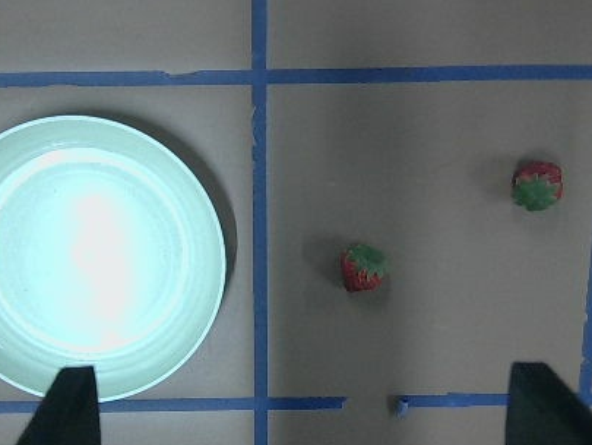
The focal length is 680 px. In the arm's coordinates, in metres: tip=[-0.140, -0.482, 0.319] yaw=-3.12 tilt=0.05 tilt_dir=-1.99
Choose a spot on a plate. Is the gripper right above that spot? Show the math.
Plate: pixel (76, 246)
Spot straight below the gripper: (270, 200)
Gap right in the picture ≈ -0.135 m
Gap up in the picture ≈ -0.028 m
Picture right, in the arm's axes = (cos(yaw), sin(yaw)) = (cos(-3.12), sin(-3.12)) = (-1.000, -0.022)
Picture up, in the arm's axes = (-sin(yaw), cos(yaw)) = (0.022, -1.000)
Move = gap right * picture right + gap up * picture up = -0.135 * (-1.000, -0.022) + (-0.028) * (0.022, -1.000) = (0.134, 0.031) m
New position = tip + move = (-0.140, -0.482) + (0.134, 0.031) = (-0.006, -0.451) m
Length of the move = sqrt(0.134^2 + 0.031^2) = 0.138 m
Lined up (within 0.02 m)? 0.138 >= 0.02, so no
